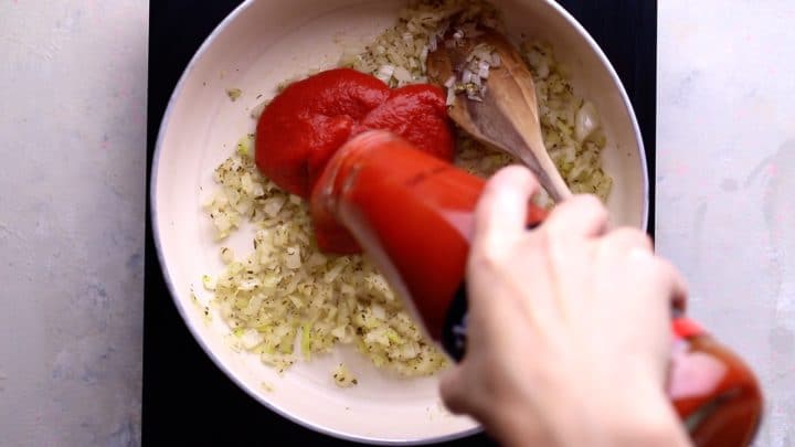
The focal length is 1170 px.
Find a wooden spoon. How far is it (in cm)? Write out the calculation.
Position in the image: (500, 106)
Opposite edges: (443, 42), (564, 199)
Size in the image = sqrt((564 - 443)^2 + (199 - 42)^2) = 198 px
Actual size: about 11.1 cm
Distance from the camera = focal length * actual size / size in the image = 1170 * 11.1 / 198 = 65.6 cm
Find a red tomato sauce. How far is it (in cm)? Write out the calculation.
Position in the image: (342, 119)
Opposite edges: (256, 141), (444, 104)
Size in the image = sqrt((444 - 256)^2 + (141 - 104)^2) = 192 px
Actual size: about 10.9 cm
Distance from the camera = focal length * actual size / size in the image = 1170 * 10.9 / 192 = 66.4 cm
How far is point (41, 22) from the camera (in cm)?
70.7
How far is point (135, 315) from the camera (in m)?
0.706
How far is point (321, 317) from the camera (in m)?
0.685
